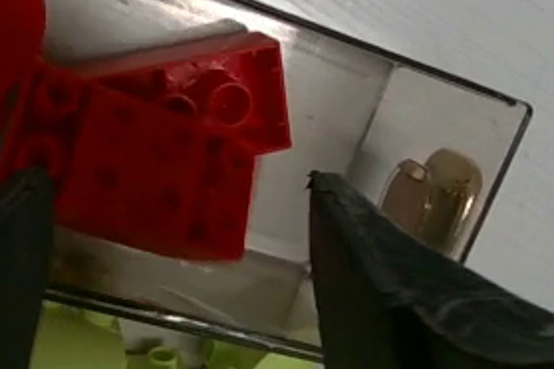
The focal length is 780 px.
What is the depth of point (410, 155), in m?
0.231
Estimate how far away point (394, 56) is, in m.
0.250
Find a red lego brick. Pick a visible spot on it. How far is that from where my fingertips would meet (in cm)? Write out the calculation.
Where the fingertips would meet: at (177, 188), depth ≈ 14.9 cm
Red lego brick: at (147, 177), depth ≈ 18.5 cm
Ahead = object depth − fingertip depth = 18.5 − 14.9 = 3.6 cm
Right of the fingertips ≈ -0.8 cm
Down from the fingertips ≈ 0.1 cm
Straight-line distance = √(ahead² + right² + down²) = √(3.6² + (-0.8)² + 0.1²) = 3.7 cm
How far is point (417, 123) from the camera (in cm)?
23.3
